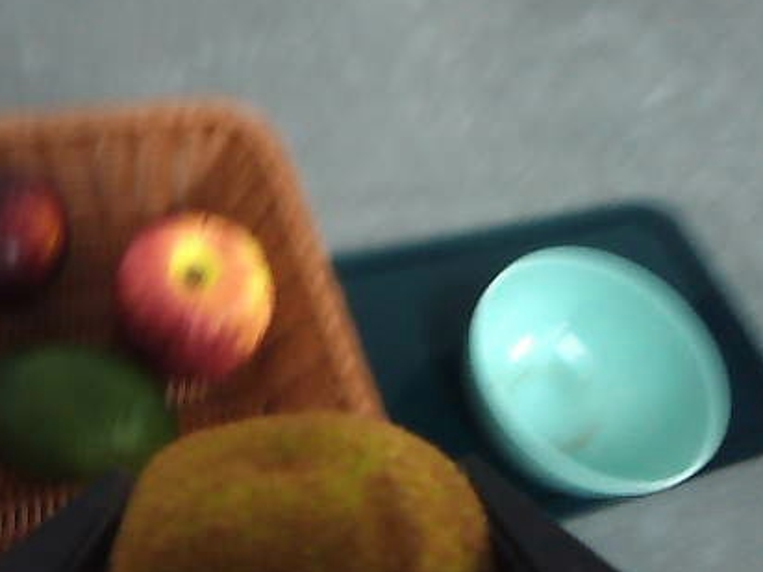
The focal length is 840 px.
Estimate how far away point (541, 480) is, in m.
0.40
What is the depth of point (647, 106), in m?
0.57
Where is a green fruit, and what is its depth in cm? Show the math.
Position in the image: (62, 410)
Edges: (71, 345), (71, 478)
Size in the image = 478 - 345 = 133 px
Real size ~ 5.2 cm
Depth = focal length * real size / size in the image = 840 * 5.2 / 133 = 32.8 cm
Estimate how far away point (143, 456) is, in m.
0.33
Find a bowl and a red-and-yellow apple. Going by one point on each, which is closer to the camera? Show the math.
Bowl: pixel (597, 373), depth ~ 44.8 cm
Red-and-yellow apple: pixel (193, 274), depth ~ 34.5 cm
Compare the depths: 34.5 < 44.8
Closer to the camera: red-and-yellow apple
